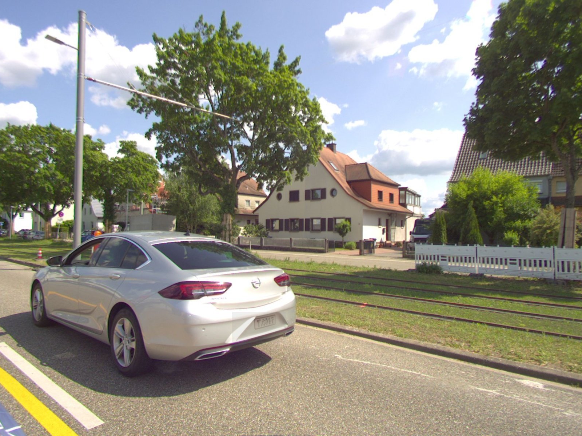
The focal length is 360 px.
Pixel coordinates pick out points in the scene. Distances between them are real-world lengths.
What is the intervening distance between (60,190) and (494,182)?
4327 cm

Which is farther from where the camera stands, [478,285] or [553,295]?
[478,285]

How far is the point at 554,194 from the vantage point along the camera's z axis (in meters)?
26.9

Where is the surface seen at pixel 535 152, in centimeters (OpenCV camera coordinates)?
(816, -213, 1262)

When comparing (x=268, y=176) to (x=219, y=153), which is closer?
(x=268, y=176)

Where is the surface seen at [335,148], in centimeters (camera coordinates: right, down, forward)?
(476, -725, 3892)

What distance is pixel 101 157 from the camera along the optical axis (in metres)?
31.2

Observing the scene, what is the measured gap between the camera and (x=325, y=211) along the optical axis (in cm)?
3404

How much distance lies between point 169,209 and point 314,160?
20887 millimetres

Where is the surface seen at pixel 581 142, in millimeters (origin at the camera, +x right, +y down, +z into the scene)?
(10342, -2604, 13526)

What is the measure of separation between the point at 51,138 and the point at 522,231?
158ft

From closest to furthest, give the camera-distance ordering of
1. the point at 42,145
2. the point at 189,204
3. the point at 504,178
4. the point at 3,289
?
the point at 3,289 < the point at 504,178 < the point at 189,204 < the point at 42,145

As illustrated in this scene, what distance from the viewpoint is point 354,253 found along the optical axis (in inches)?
1100

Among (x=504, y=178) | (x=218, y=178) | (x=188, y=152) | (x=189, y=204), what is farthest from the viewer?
(x=189, y=204)

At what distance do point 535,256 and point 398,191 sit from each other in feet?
86.5

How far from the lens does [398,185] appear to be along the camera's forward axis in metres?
37.6

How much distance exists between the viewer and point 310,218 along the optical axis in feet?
115

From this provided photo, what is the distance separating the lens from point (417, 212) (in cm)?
4154

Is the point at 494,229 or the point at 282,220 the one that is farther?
the point at 282,220

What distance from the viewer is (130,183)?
29802 millimetres

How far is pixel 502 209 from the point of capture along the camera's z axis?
23.7 m

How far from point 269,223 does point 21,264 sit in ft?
80.4

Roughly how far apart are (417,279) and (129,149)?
28.6 meters
